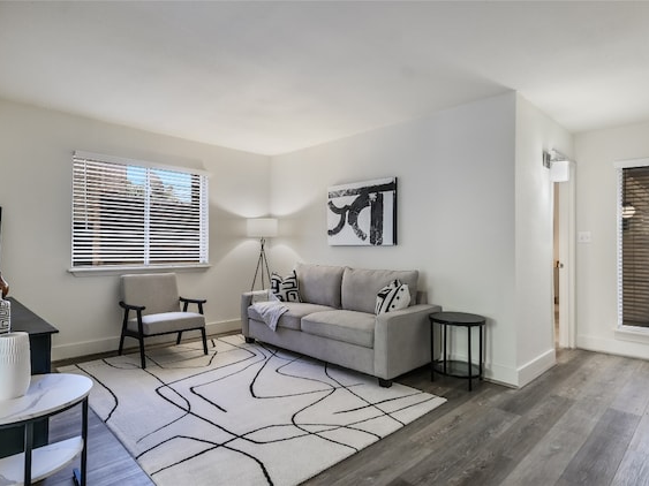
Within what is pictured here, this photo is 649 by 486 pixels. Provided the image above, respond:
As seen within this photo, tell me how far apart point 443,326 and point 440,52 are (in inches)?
93.8

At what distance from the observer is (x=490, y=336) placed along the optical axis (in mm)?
3446

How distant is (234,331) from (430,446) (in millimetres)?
3383

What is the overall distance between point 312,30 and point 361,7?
36cm

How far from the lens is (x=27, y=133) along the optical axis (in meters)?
3.56

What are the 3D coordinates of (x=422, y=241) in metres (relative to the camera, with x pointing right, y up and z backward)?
(0.99, 0.02, -3.96)

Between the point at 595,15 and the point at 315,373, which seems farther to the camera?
the point at 315,373

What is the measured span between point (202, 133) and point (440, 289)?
319 cm

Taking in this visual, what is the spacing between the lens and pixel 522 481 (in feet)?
6.50

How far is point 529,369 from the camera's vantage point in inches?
136

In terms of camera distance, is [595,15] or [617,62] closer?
[595,15]

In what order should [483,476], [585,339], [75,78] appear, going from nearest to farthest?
[483,476]
[75,78]
[585,339]

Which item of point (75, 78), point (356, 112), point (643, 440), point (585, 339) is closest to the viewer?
point (643, 440)

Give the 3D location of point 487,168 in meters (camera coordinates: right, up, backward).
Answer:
(1.44, 0.66, -3.47)

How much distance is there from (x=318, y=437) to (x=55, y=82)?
3.37 metres

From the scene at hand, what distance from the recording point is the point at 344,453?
7.16ft

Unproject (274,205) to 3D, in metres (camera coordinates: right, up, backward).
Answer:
(-0.73, 0.55, -5.62)

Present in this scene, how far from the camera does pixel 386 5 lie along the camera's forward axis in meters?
2.10

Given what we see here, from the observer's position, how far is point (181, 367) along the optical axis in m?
3.60

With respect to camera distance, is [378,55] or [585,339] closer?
[378,55]

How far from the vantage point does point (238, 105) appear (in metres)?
3.61

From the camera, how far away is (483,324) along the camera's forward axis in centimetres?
327

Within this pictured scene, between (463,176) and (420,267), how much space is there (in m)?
0.99
